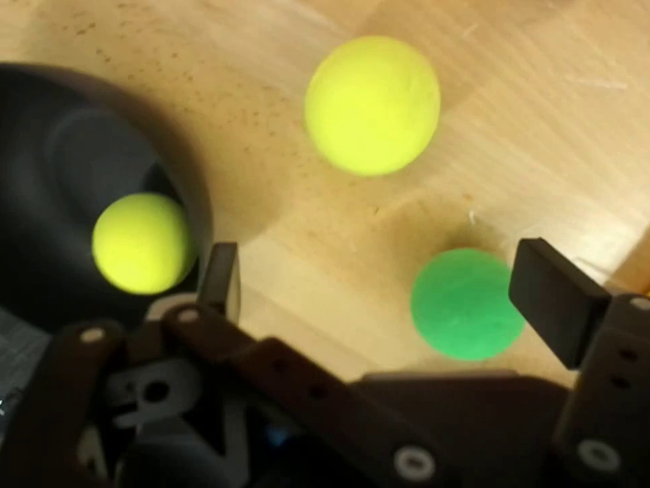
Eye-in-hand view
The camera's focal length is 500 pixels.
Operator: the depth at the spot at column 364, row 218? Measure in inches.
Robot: About 11.4 inches
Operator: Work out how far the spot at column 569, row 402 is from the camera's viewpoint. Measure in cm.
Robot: About 8.0 centimetres
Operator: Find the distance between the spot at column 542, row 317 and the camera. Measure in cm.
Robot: About 14.8 centimetres
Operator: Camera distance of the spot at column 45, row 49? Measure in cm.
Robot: About 29.0 centimetres
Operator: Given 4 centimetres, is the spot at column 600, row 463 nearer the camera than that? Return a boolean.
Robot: False
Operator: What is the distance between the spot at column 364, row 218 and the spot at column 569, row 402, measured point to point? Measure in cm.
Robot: About 21.3 centimetres
